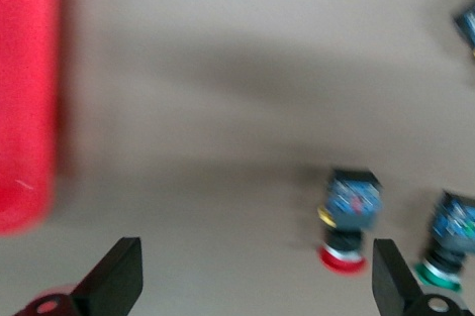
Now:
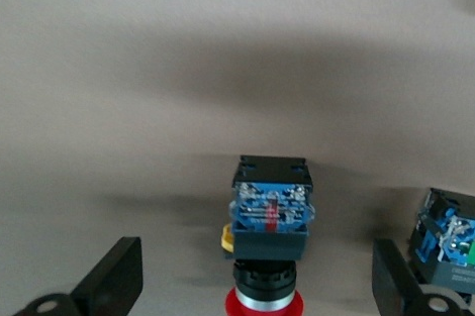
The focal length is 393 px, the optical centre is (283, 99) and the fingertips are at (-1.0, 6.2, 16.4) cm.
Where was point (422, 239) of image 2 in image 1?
[438, 221]
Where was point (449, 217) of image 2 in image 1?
[455, 207]
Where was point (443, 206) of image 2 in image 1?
[451, 200]
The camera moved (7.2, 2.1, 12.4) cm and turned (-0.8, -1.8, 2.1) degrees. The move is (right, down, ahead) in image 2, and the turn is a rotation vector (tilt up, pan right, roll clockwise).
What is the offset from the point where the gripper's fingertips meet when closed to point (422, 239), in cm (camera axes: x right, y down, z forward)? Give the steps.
Same point in image 1: (438, 221)
Lens distortion: small
Corrected for the turn = (438, 221) rotated by (0.8, 1.8, -2.1) degrees = (456, 211)
Shift in x = 456 − 422 = 34 px
Pixels from centre = 456 − 283 = 173 px
Depth = (focal length × move right − pixels from centre × move ahead) ÷ shift = (393 × 7.2 − 173 × 12.4) ÷ 34 = (2829.6 − 2145.2) ÷ 34 = 684.4 ÷ 34 = 20.1 cm
Right of the camera = (x − centre x) × depth ÷ focal length = (422 − 283) × 20.1 ÷ 393 = 7.1 cm
Down from the camera = (y − centre y) × depth ÷ focal length = (239 − 99) × 20.1 ÷ 393 = 7.2 cm
From the fingertips = (right, down, depth) − fingertips = (7.1, 7.2, 20.1) − (-1.0, 6.2, 16.4) = (8.1, 1.0, 3.7) cm
Between the fingers? no
